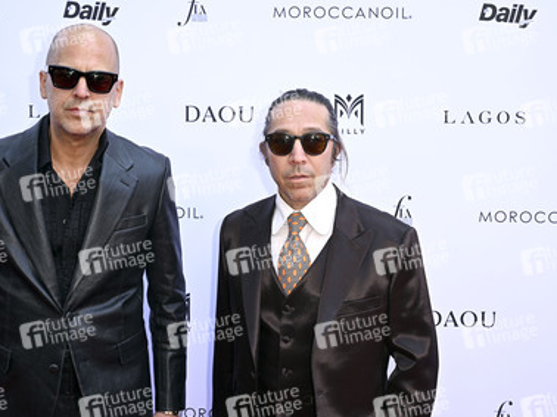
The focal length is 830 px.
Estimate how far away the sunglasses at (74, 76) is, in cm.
184.1
